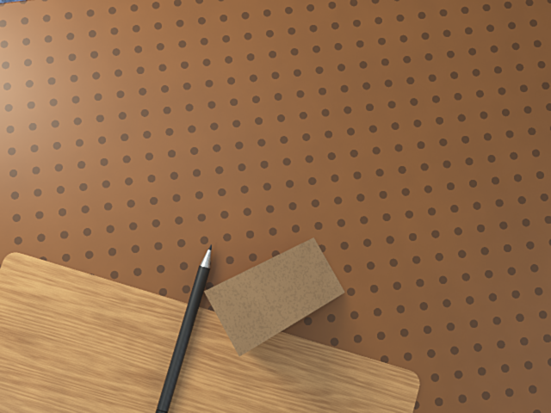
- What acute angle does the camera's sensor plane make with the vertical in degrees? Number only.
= 82
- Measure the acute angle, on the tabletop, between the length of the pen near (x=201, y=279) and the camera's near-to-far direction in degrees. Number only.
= 15
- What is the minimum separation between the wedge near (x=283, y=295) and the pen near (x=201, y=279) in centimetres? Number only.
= 0.8
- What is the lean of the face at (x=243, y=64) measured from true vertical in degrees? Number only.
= 90
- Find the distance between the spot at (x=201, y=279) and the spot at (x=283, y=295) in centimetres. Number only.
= 7.1
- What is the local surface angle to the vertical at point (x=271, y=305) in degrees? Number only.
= 51
